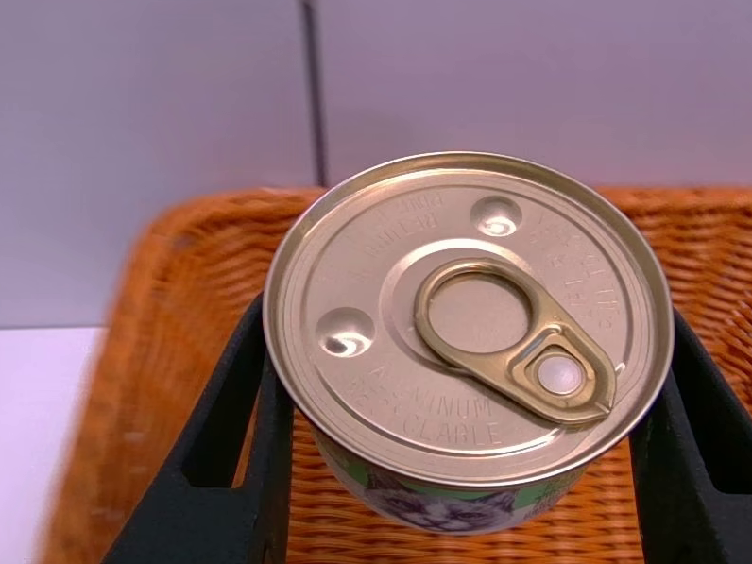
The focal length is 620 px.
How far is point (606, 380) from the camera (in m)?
0.095
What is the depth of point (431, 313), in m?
0.103
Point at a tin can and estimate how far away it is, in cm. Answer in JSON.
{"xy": [471, 333], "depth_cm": 10.1}
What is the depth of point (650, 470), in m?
0.099
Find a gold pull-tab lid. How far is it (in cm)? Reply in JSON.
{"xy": [551, 370], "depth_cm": 9.7}
